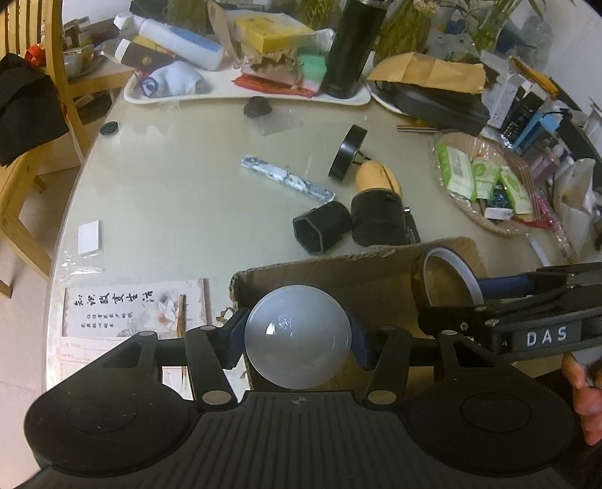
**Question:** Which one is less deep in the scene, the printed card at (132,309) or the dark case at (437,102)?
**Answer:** the printed card

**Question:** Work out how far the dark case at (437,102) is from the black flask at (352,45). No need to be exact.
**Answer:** 17 centimetres

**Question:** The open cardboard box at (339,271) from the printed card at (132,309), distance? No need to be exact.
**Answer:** 19 centimetres

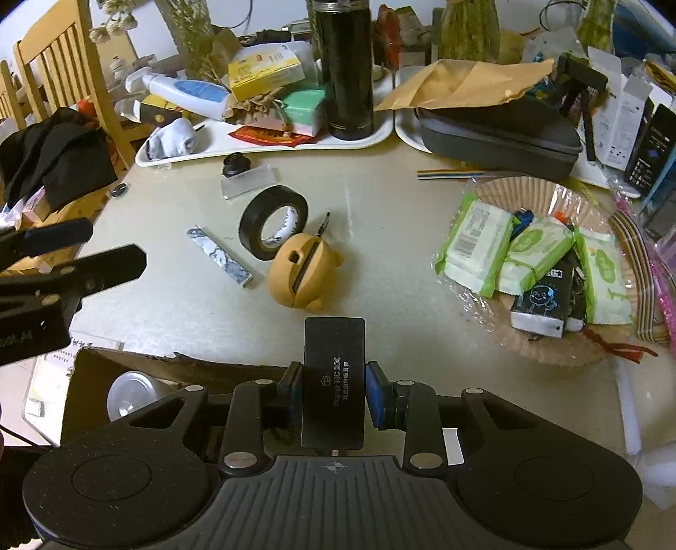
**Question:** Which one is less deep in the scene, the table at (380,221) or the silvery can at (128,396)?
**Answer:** the silvery can

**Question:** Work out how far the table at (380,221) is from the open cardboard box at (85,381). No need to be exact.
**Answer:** 34 centimetres

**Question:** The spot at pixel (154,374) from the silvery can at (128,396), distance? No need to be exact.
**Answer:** 4 centimetres

